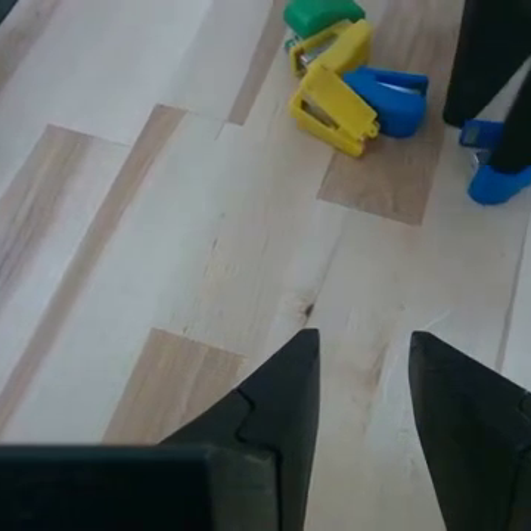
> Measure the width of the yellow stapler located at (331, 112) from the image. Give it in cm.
About 2.4 cm.
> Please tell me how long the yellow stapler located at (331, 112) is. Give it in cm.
About 3.8 cm.
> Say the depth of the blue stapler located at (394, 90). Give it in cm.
About 20.8 cm.
